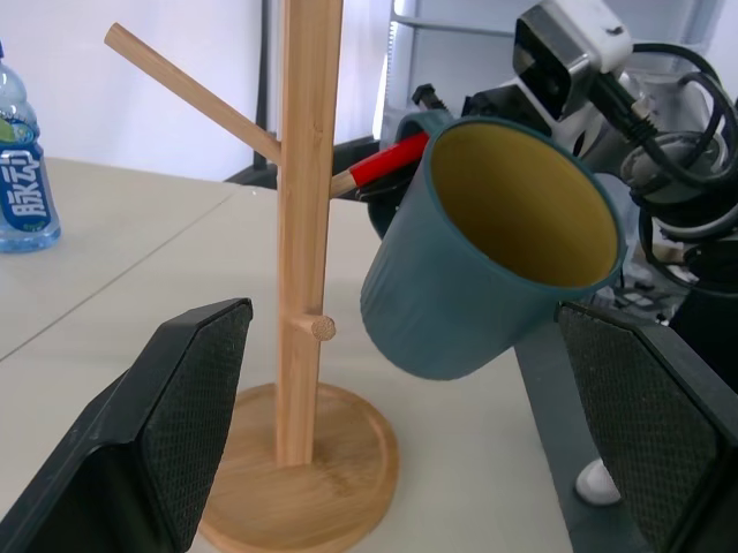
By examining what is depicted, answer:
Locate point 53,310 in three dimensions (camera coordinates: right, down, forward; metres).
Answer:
(-0.273, 0.027, 0.394)

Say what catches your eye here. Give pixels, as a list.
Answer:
- mug (486, 254)

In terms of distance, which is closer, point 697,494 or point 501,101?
point 697,494

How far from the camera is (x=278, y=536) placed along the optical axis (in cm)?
22.8

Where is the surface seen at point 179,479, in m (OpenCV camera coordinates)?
(-0.027, 0.029, 0.066)

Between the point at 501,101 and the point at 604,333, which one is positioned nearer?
the point at 604,333

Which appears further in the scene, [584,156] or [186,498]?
[584,156]

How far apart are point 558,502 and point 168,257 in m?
0.439

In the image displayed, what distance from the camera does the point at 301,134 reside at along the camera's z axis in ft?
0.593

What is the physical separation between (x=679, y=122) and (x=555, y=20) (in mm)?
156

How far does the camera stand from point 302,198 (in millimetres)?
194

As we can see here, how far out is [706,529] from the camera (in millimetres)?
63

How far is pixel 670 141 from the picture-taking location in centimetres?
27.8

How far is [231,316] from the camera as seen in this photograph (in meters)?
0.092

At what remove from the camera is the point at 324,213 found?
20.0 cm

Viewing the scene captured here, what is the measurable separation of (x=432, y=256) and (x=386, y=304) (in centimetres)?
4.5

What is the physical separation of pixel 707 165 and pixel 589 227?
0.155 m

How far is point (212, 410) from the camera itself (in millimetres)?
79
